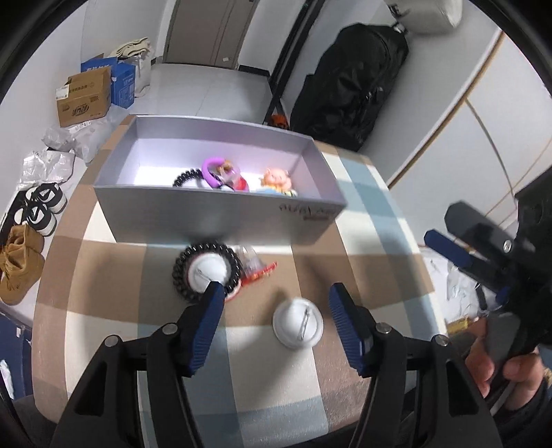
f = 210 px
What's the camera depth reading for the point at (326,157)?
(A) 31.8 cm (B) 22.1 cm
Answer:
A
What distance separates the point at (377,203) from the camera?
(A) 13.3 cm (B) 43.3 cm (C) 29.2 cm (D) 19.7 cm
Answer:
C
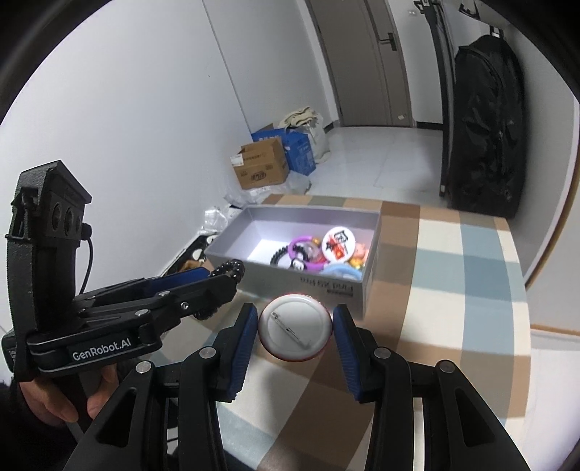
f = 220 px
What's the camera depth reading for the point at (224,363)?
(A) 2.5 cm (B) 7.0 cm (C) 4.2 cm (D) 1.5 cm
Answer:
B
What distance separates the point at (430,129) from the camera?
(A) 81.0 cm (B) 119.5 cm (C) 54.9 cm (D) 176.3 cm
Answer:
D
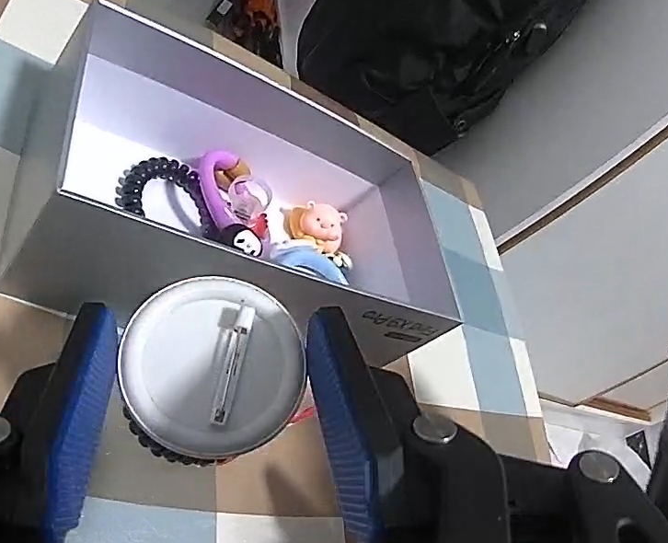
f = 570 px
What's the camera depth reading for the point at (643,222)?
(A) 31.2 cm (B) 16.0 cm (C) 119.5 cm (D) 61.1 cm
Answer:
D
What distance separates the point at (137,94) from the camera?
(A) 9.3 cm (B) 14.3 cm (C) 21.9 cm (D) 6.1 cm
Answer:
C
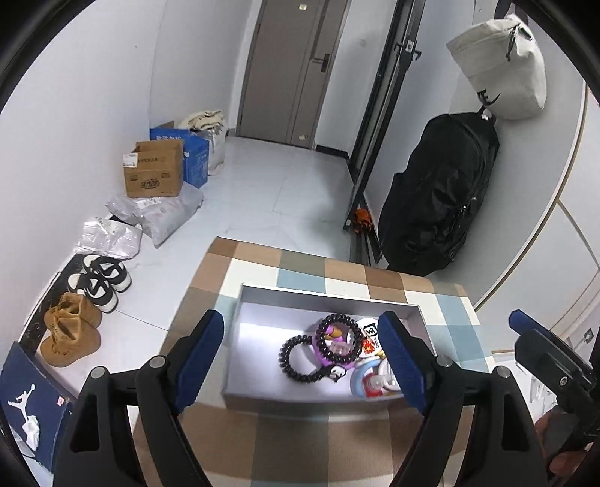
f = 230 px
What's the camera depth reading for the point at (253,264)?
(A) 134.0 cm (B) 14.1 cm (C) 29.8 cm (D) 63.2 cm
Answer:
C
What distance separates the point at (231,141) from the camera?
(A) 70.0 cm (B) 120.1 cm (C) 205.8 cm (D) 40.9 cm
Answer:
C
